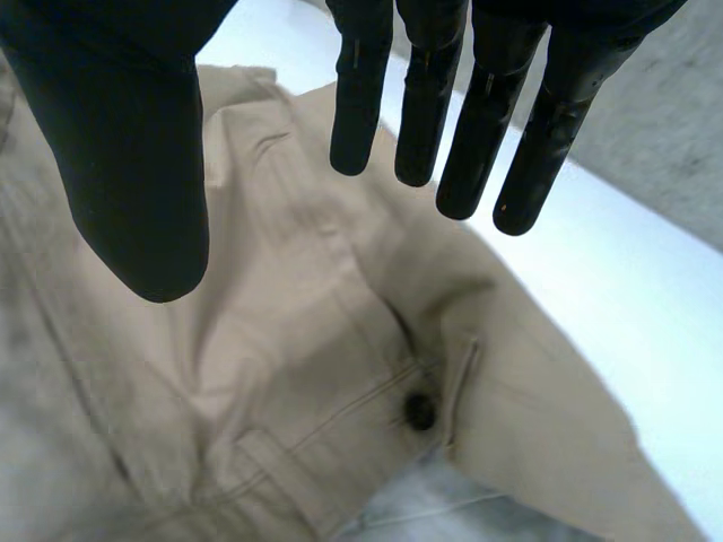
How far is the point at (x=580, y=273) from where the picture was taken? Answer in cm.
Around 42.1 centimeters

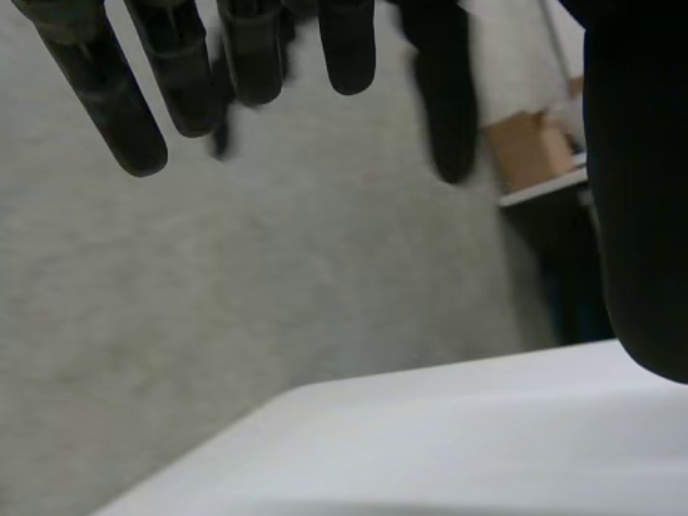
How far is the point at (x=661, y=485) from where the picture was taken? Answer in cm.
Around 32.7 centimeters

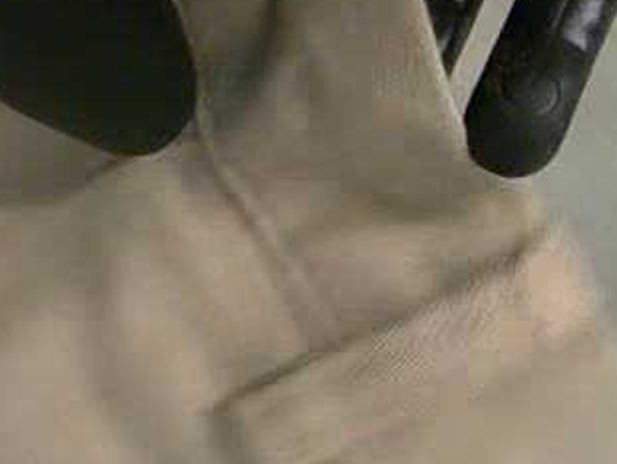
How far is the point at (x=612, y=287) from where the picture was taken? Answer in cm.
Around 64.4 centimeters

